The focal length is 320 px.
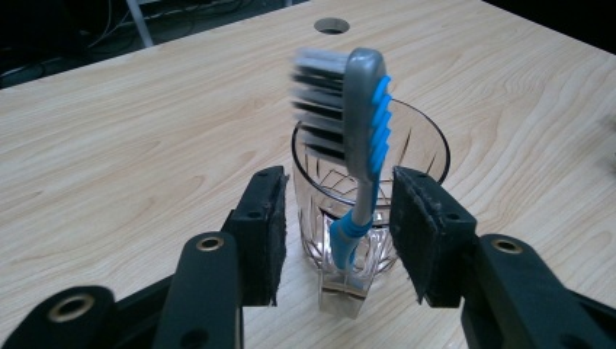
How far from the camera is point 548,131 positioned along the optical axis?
30.9cm

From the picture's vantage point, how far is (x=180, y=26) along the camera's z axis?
175.7cm

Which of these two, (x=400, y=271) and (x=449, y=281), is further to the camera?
(x=400, y=271)

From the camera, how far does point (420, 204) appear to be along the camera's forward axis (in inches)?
3.26

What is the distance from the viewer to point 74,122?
0.310m

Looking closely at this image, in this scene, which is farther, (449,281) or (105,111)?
(105,111)

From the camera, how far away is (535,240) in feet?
0.769

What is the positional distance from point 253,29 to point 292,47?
0.233 ft

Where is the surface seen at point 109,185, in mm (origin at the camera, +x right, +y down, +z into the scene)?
(-166, 9, 263)

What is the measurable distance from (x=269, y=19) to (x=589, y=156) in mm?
410

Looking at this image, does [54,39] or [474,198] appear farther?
[54,39]

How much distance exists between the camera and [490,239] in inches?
2.74

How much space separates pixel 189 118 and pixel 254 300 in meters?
0.273

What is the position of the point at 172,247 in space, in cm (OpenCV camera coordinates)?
(-9.9, 5.3, 22.8)

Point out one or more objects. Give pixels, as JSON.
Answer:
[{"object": "blue toothbrush", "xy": [361, 137]}, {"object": "glass", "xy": [314, 207]}]

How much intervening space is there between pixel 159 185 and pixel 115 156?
0.192 feet

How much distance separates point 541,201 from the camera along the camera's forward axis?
0.256m

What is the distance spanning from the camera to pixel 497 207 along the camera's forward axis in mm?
252
